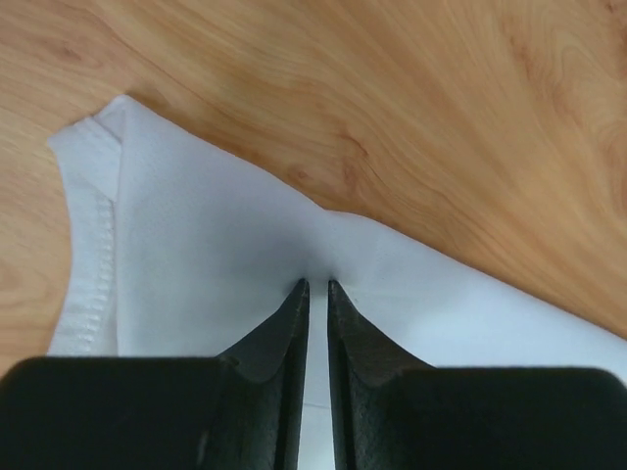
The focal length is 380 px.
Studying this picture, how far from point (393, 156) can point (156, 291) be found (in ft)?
0.325

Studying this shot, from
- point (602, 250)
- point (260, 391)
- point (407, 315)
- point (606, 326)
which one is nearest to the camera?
point (260, 391)

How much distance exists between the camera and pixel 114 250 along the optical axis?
0.408 ft

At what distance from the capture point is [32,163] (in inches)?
4.35

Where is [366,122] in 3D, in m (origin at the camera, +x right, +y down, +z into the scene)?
(0.017, -0.041, 0.137)

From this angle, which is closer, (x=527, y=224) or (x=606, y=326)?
(x=527, y=224)

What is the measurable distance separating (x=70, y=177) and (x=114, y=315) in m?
0.049

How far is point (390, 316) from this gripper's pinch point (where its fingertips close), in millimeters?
44

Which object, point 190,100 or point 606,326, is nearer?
point 190,100

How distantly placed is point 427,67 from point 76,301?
0.480 feet

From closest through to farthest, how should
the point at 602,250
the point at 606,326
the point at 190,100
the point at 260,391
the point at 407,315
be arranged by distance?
the point at 260,391 < the point at 190,100 < the point at 407,315 < the point at 602,250 < the point at 606,326

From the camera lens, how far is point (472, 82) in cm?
14.3

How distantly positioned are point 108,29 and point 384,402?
0.118 m

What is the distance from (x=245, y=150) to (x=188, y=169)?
0.020 metres

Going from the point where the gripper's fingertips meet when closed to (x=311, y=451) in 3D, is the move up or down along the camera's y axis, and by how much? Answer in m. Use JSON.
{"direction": "down", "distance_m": 0.086}

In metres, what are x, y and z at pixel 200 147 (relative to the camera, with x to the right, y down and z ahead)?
(-0.038, -0.028, 0.120)

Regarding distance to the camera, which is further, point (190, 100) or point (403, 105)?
point (403, 105)

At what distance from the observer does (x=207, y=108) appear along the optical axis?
0.119m

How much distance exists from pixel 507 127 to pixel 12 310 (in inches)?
7.60

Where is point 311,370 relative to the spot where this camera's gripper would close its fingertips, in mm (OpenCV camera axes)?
(-3, 40, 25)

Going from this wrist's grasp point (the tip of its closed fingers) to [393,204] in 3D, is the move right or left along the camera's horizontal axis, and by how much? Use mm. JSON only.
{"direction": "right", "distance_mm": 30}

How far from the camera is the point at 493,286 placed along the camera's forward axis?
0.183 metres

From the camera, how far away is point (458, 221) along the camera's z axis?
0.165 metres

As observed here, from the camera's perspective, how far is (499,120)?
0.501 feet

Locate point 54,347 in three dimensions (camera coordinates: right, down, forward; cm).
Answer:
(-9.1, 3.8, 13.0)

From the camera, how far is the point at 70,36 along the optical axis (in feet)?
0.336

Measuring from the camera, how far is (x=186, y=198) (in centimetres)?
12.4
